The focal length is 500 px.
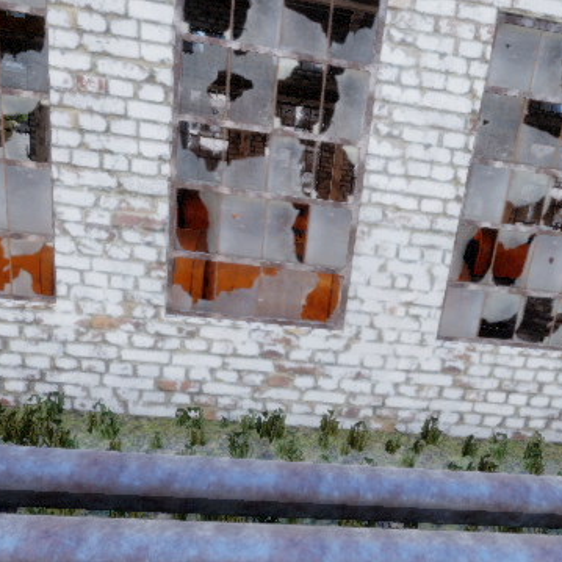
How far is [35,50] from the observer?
24142mm

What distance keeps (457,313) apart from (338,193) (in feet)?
51.3

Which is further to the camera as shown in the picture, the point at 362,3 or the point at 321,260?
the point at 321,260

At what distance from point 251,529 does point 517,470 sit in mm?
5419

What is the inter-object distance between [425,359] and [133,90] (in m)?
6.08

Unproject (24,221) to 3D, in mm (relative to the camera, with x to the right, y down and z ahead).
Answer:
(-5240, -1194, 11587)

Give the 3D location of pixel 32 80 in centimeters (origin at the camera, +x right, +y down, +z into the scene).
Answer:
(-1052, -861, 2440)

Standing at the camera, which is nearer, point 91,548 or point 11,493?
point 91,548

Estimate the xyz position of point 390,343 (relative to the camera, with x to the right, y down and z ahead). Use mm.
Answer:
(1903, 1080, 8323)

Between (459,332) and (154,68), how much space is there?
317 inches

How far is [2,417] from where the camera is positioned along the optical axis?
26.1 ft

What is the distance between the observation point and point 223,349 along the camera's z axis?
848 centimetres

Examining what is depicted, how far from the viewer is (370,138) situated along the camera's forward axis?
759 centimetres

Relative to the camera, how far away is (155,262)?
819 centimetres

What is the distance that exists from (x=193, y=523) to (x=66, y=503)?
1542 millimetres

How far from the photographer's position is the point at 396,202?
7781 millimetres

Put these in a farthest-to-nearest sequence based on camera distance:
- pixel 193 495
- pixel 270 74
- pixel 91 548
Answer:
pixel 270 74 → pixel 193 495 → pixel 91 548

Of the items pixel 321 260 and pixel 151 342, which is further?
pixel 321 260

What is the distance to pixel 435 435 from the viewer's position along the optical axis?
8.29 metres

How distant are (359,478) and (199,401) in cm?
408

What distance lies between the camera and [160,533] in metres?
4.38

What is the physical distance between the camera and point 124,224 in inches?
318

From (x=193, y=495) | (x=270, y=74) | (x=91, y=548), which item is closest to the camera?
(x=91, y=548)
